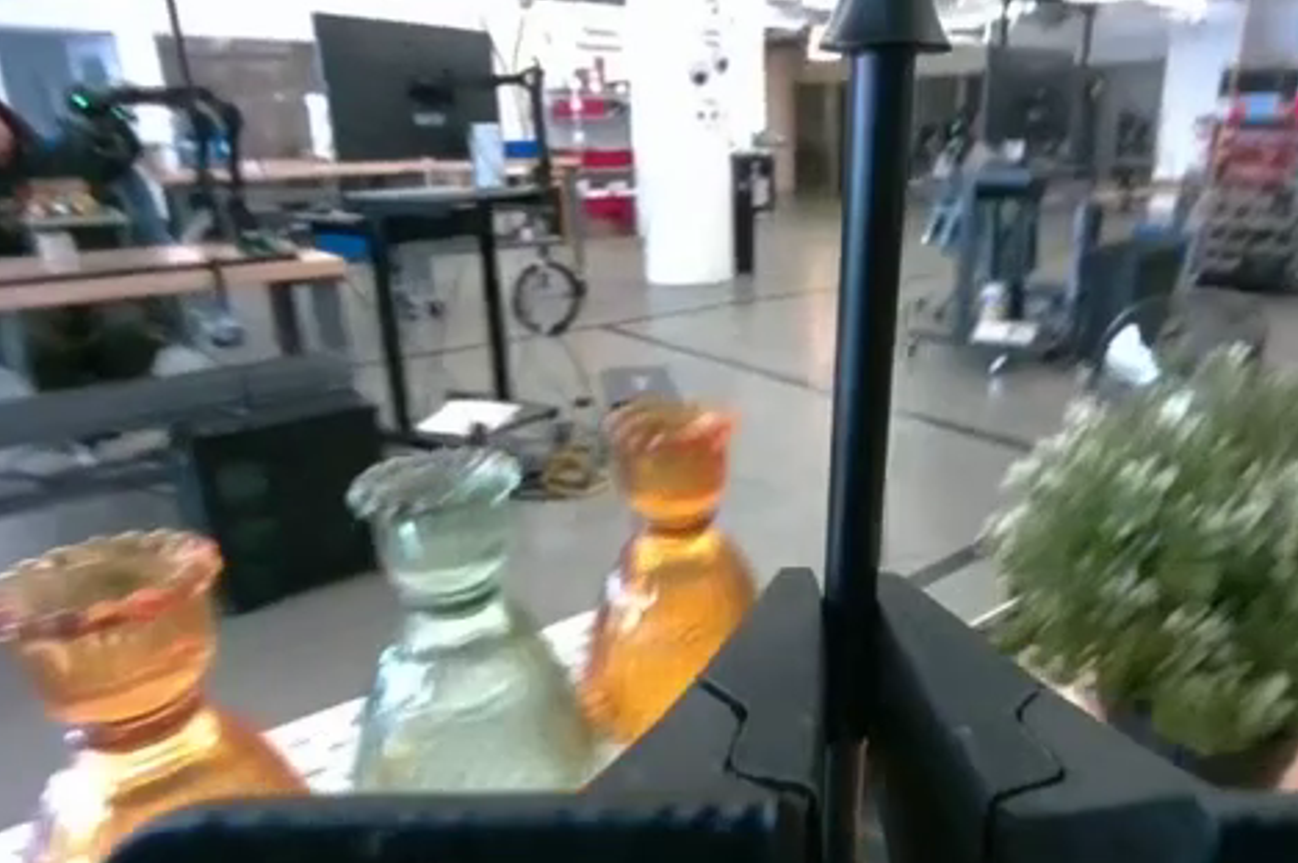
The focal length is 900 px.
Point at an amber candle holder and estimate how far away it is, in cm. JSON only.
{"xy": [676, 601], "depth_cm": 26.1}
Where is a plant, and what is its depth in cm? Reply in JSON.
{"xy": [1241, 579], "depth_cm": 31.1}
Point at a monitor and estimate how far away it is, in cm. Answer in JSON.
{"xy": [405, 70], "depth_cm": 277.2}
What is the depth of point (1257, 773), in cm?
34.4
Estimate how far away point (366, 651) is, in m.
2.105
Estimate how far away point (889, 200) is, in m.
0.080
